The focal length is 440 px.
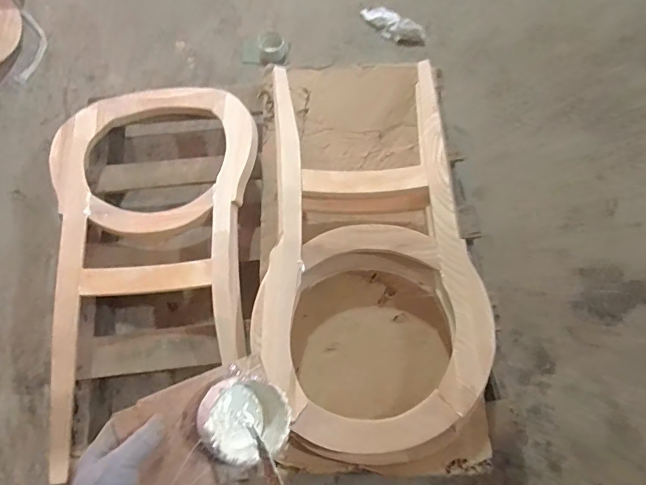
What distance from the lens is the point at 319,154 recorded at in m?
1.197

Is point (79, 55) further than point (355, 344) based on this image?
Yes

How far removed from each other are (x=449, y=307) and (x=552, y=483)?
489 millimetres

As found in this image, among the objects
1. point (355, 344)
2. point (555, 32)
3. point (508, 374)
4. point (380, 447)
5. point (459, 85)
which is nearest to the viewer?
point (380, 447)

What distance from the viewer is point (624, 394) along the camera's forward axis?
3.471ft

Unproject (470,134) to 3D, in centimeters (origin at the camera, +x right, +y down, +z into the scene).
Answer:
(45.2, -33.1, 135.8)

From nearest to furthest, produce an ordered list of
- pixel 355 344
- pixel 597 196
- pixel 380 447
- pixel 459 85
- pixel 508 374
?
pixel 380 447
pixel 355 344
pixel 508 374
pixel 597 196
pixel 459 85

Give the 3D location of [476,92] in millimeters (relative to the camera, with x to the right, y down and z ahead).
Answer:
(492, -479, 1418)

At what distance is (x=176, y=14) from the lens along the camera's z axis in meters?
1.578

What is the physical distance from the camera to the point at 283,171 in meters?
0.983

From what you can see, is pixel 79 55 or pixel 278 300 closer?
pixel 278 300

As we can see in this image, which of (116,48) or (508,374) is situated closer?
(508,374)

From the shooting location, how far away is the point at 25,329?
1.143 meters

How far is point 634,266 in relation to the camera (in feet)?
3.961

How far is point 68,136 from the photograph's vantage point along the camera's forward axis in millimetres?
1087

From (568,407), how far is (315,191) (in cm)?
78.8

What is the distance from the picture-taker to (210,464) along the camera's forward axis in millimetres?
452

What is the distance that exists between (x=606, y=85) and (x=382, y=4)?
31.93 inches

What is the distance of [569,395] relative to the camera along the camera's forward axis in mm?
1064

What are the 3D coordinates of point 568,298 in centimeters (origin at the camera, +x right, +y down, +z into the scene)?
(64.3, 14.6, 115.8)

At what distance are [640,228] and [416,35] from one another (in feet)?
2.951

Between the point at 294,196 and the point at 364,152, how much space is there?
31.2 cm

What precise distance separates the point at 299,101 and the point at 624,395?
1115 millimetres
